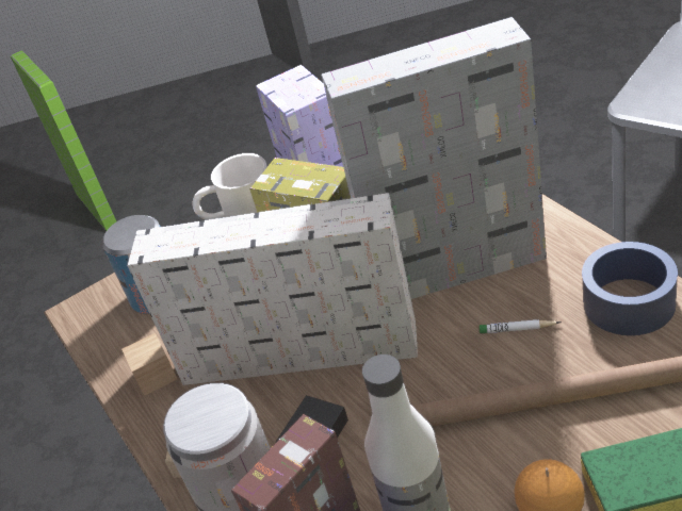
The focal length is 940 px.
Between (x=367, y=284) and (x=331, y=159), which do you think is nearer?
(x=367, y=284)

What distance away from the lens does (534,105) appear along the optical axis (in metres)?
0.984

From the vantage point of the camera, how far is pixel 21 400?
2401mm

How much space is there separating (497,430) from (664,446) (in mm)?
161

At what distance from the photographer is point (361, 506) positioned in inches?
36.21

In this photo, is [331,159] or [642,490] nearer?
[642,490]

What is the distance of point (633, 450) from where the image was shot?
878 millimetres

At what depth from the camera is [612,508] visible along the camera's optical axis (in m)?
0.839

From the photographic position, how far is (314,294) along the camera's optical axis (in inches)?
38.81

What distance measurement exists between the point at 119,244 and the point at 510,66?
1.654 ft

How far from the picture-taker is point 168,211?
2.893 m

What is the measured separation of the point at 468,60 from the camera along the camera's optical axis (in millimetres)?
932

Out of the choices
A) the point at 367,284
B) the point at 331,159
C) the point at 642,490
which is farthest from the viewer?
the point at 331,159

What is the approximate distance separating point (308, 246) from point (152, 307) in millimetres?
190

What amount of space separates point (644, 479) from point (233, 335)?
0.441m

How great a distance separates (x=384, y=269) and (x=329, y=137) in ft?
0.981

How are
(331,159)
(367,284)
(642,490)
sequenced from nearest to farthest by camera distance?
(642,490), (367,284), (331,159)

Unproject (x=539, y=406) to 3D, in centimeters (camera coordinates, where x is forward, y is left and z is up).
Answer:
(95.6, -20.0, -15.2)

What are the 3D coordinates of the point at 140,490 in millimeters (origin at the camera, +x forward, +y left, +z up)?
(2114, 455, -532)

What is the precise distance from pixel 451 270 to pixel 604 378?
0.230 metres

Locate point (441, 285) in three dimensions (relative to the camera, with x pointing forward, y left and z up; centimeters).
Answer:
(111.5, -11.9, -3.6)

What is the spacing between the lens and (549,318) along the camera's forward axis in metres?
1.054
